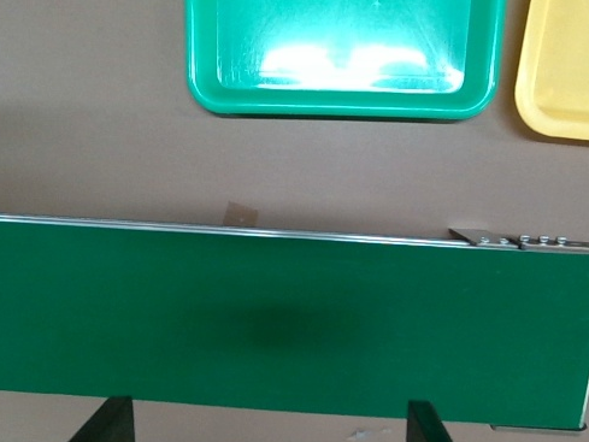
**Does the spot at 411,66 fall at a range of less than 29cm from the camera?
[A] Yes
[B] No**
B

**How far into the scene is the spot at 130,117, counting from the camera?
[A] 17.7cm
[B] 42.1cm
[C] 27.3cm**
B

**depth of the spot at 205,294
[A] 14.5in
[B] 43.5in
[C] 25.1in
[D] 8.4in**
A

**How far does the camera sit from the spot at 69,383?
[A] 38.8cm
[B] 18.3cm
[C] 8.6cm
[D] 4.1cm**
A

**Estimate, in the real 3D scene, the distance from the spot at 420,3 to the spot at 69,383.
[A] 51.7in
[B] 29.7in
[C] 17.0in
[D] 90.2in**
C

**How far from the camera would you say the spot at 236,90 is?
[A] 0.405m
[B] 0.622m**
A

